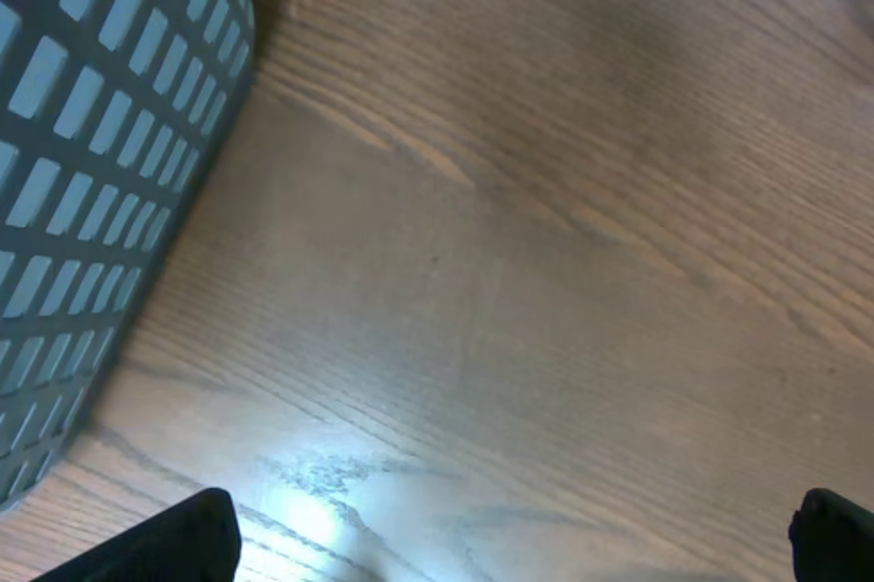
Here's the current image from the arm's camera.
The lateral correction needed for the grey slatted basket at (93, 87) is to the left.
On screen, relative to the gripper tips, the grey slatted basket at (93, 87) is higher.
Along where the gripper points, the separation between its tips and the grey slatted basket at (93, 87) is 0.16 m.
